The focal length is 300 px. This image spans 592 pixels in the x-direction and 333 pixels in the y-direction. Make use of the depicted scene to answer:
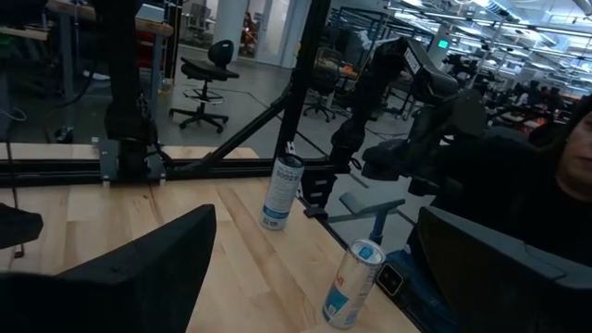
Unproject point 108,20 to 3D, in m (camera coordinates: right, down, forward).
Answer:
(-0.291, -0.228, 0.455)

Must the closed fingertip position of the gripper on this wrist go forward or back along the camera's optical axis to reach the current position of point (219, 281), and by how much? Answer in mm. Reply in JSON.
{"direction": "forward", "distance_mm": 362}

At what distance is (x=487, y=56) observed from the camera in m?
4.246

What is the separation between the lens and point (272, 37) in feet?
17.679

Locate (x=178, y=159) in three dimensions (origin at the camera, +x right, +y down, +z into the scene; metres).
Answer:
(-0.294, -0.024, 0.738)

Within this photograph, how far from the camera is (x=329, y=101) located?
5027 mm

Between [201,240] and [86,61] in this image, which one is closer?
[201,240]

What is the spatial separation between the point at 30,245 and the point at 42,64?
340.9cm

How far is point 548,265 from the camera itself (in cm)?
6.5

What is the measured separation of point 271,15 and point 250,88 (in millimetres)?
1523

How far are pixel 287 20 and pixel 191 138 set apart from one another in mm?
3448

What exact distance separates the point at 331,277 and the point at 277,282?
0.353 ft

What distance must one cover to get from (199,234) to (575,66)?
5.624 meters

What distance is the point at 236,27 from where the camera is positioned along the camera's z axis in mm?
4924

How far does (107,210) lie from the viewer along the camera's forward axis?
54.4cm

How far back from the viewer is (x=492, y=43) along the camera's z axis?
432.1 cm

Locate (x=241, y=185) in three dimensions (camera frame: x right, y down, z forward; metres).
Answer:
(-0.140, 0.041, 0.750)

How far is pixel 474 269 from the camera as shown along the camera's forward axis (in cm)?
8.1

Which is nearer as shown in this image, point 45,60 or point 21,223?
point 21,223

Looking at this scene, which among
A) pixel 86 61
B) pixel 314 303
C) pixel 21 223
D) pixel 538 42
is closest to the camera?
pixel 21 223

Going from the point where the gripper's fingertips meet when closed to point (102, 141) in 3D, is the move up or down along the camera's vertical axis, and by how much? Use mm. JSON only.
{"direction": "up", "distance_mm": 83}

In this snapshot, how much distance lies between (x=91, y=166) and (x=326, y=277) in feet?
1.749

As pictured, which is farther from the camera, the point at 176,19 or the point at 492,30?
the point at 492,30

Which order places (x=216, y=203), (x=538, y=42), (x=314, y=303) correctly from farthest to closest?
1. (x=538, y=42)
2. (x=216, y=203)
3. (x=314, y=303)

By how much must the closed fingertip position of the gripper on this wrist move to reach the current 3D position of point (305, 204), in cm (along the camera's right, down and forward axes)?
(0.9, 7.0, 64.2)

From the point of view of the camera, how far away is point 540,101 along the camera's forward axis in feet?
10.560

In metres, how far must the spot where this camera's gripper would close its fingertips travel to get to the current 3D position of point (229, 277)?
0.423
